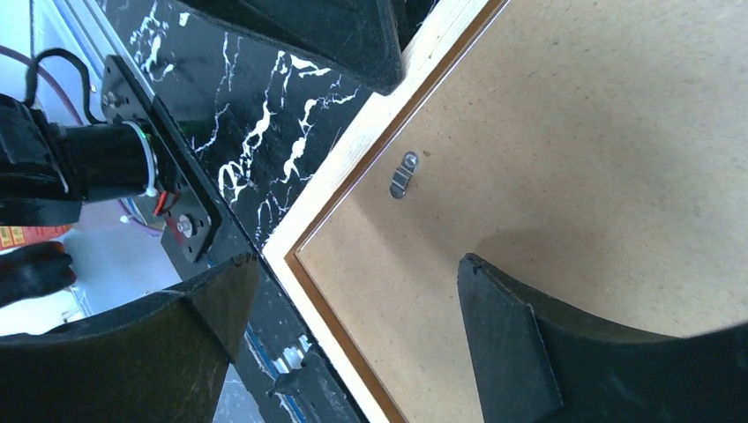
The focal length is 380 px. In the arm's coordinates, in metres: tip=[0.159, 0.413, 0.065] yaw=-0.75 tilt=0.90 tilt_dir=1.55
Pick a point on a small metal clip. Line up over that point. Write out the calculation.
Small metal clip: at (406, 169)
Where the gripper would land: (406, 238)
Offset right in the picture ~ 0.000 m
Offset up in the picture ~ 0.032 m
Picture right, in the arm's axes = (cos(yaw), sin(yaw)) = (cos(-0.75), sin(-0.75)) = (0.732, -0.682)
Picture up, in the arm's axes = (-sin(yaw), cos(yaw)) = (0.682, 0.732)
Move = offset right * picture right + offset up * picture up = 0.000 * (0.732, -0.682) + 0.032 * (0.682, 0.732) = (0.022, 0.023) m
New position = tip + move = (0.159, 0.413) + (0.022, 0.023) = (0.181, 0.436) m
Distance to move = sqrt(0.022**2 + 0.023**2) = 0.032 m
Already lined up (within 0.02 m)? 0.032 >= 0.02, so no
